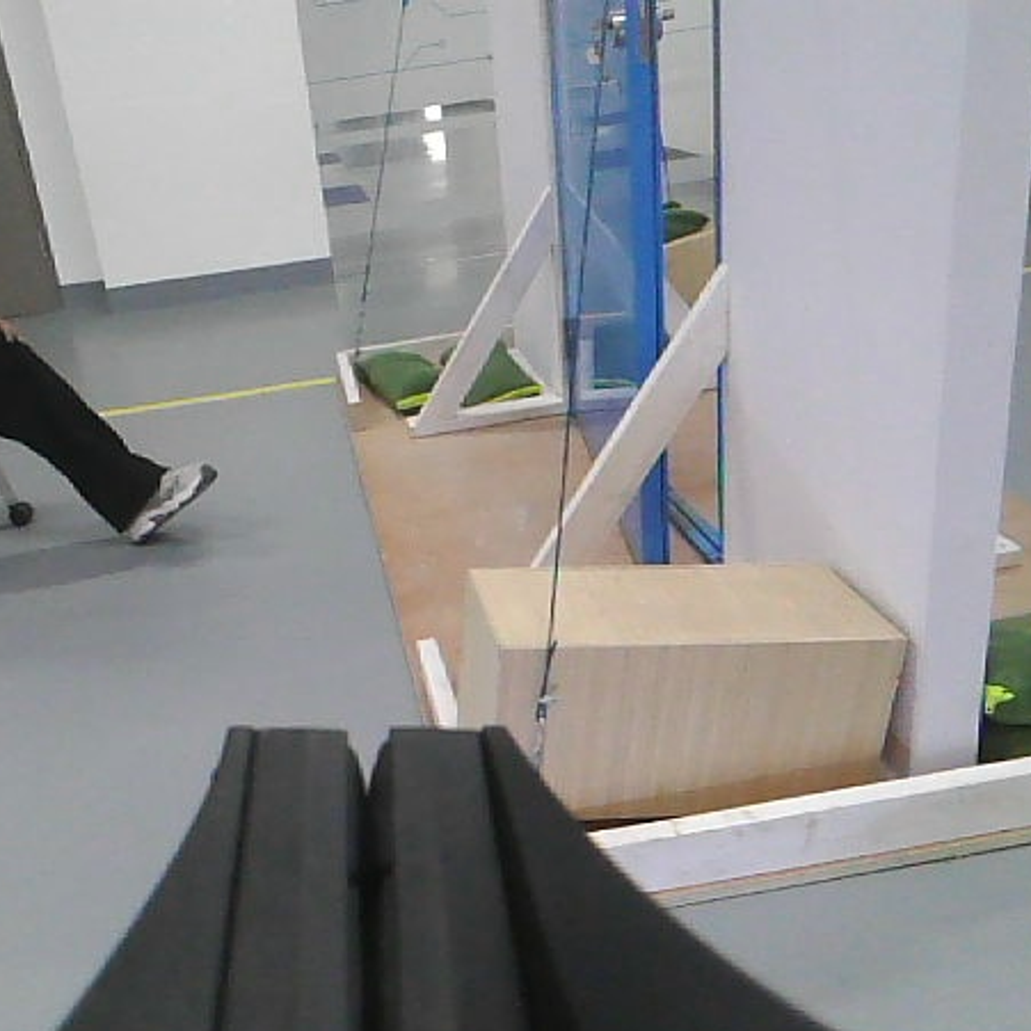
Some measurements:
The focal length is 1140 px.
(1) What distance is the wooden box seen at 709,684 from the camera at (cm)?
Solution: The wooden box seen at 709,684 sits about 132.1 centimeters away.
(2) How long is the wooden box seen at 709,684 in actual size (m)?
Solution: Around 0.513 meters, longest side.
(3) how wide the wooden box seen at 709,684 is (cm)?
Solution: Looks like 30.3 centimeters.
